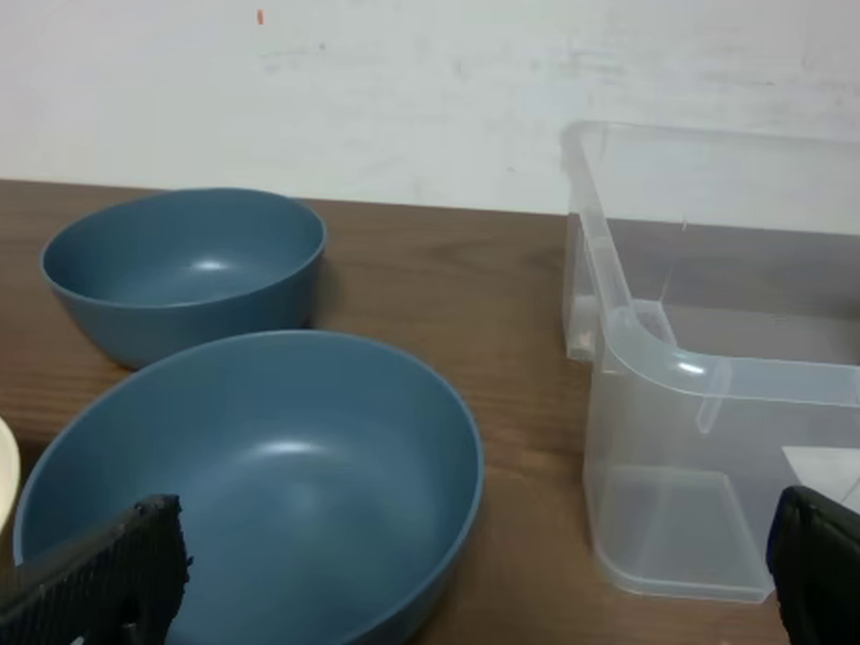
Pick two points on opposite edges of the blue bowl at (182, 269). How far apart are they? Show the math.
Actual size ~ 15.7 cm
Edges: (62, 302), (324, 235)
Apparent size = sqrt((324 - 62)**2 + (302 - 235)**2) = 270 px
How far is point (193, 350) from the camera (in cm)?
29.1
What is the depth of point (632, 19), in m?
0.52
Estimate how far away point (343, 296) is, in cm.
46.6
